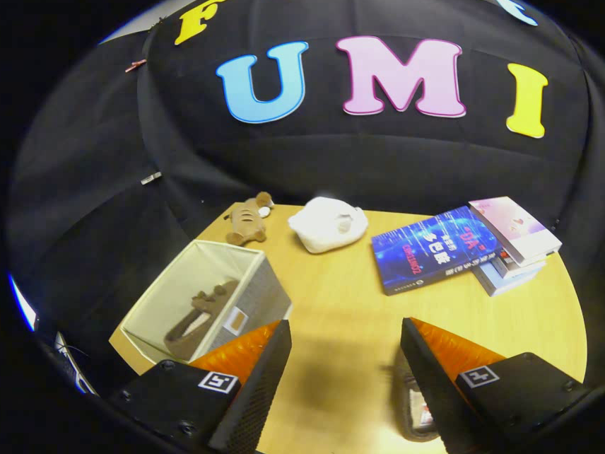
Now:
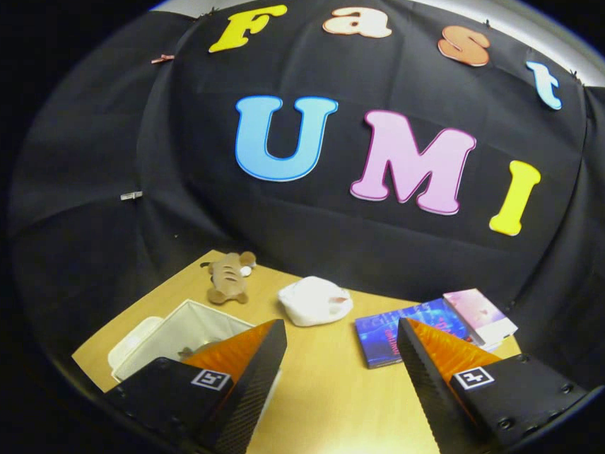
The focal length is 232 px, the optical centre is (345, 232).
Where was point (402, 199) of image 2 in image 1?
[400, 108]
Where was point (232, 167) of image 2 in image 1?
[230, 122]
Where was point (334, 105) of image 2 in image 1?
[304, 44]
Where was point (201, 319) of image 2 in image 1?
[208, 257]
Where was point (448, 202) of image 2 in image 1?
[451, 105]
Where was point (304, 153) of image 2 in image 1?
[290, 89]
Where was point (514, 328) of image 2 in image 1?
[557, 243]
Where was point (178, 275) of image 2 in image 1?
[204, 232]
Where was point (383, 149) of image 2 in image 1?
[364, 67]
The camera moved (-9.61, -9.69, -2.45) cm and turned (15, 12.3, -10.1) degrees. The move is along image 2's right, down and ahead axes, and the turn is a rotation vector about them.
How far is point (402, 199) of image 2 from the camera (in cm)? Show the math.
Match in image 1: (400, 108)
Lens distortion: too large to triangulate
Depth by eye ~ 69.9 cm
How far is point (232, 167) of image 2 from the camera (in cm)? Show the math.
Match in image 1: (230, 122)
Lens distortion: too large to triangulate
Depth by eye ~ 71.0 cm
